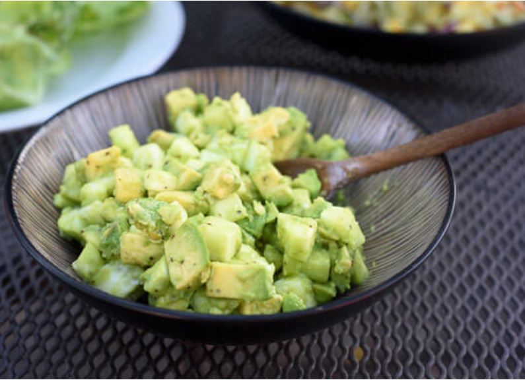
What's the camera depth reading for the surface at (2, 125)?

The depth is 370 millimetres.

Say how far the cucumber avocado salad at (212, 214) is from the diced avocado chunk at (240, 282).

I get 40 millimetres.

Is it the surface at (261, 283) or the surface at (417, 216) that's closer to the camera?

The surface at (261, 283) is nearer the lens.

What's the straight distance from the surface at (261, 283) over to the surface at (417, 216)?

Close to 83 millimetres.

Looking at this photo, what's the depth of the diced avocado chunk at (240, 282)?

262 millimetres.

